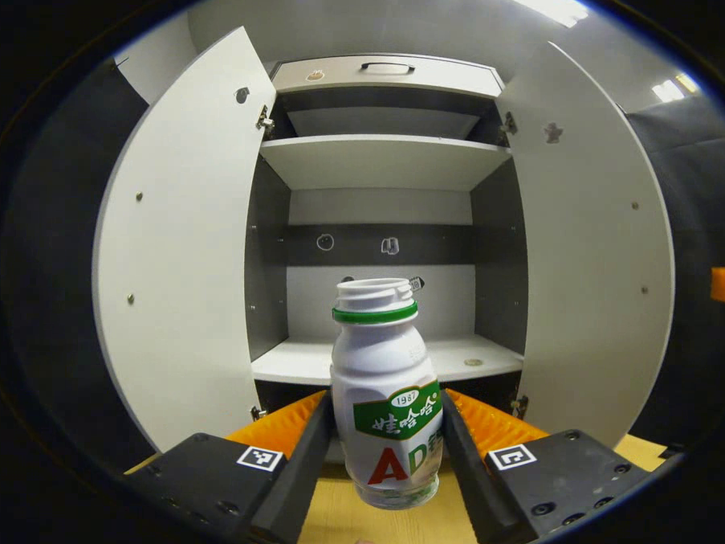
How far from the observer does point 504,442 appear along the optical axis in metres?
0.076

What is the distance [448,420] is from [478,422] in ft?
0.060

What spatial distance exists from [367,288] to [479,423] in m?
0.095

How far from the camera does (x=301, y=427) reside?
0.103 meters

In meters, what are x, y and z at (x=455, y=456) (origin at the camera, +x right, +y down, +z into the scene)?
(0.041, 0.099, 0.085)

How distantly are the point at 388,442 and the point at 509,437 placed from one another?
5.9 cm

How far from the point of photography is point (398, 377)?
0.107 meters

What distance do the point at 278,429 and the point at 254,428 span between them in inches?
0.50

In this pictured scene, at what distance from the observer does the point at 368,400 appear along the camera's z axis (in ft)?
0.343

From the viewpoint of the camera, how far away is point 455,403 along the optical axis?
119 mm

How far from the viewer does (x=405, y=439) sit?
100mm

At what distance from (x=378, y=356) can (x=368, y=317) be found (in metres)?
0.021

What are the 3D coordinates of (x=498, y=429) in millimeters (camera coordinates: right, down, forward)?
(61, 85, 87)

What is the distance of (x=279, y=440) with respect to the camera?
0.090 meters

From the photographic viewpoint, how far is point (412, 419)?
103mm

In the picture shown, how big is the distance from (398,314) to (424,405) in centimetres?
5.4

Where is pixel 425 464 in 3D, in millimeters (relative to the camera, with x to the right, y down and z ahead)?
(33, 127, 106)

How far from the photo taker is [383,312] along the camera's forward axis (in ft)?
0.360
